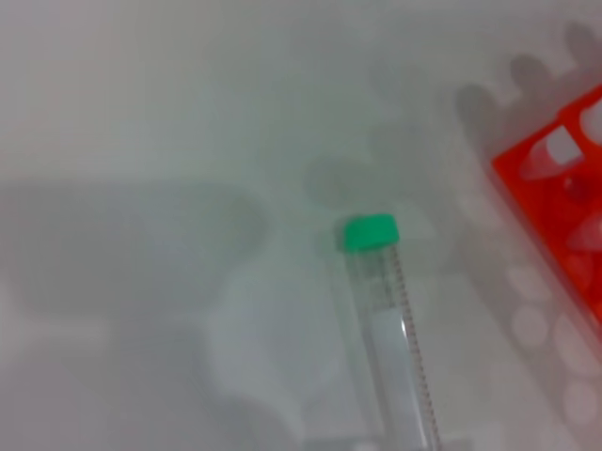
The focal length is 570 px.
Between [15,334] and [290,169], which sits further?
[290,169]

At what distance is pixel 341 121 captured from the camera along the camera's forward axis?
0.839 ft

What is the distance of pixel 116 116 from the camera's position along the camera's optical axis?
0.233 meters

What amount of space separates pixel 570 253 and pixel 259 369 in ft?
0.465

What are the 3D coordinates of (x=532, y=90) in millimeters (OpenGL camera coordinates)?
(116, 67, -282)

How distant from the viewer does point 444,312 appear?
0.796 ft

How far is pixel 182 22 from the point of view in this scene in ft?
0.824

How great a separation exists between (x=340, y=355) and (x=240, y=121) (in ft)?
0.348

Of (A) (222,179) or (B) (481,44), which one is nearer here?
(A) (222,179)

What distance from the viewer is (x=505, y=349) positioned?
0.802ft

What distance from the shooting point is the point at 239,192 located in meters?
0.236

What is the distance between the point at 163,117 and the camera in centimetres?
23.7

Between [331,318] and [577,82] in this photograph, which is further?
[577,82]

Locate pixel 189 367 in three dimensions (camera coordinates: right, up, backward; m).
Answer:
(-0.039, -0.052, -0.214)

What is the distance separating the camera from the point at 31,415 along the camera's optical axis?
7.82 inches

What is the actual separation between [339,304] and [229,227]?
5.5 centimetres

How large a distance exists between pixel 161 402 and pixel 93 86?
0.419ft

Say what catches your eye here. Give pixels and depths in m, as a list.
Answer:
- rack (555, 193): 0.248 m
